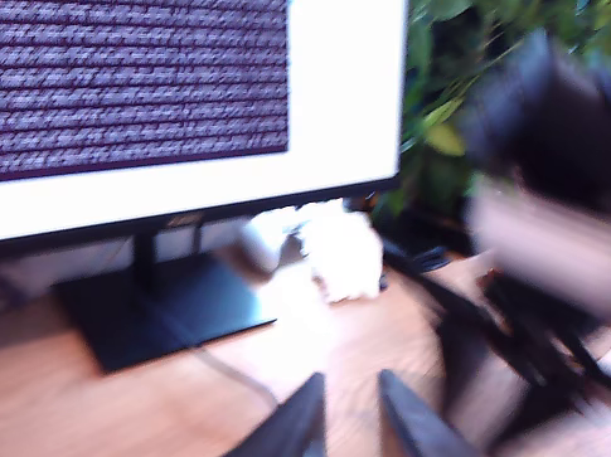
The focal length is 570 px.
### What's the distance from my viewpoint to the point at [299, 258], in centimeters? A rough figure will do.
Maybe 75 centimeters.

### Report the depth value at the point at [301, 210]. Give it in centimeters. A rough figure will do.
Roughly 78 centimeters.

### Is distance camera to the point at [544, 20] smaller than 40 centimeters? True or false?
False.

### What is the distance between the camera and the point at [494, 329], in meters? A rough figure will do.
0.29 meters.

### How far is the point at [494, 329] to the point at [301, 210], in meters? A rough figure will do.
Estimated: 0.51 meters.

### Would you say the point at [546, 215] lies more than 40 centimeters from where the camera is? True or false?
False.

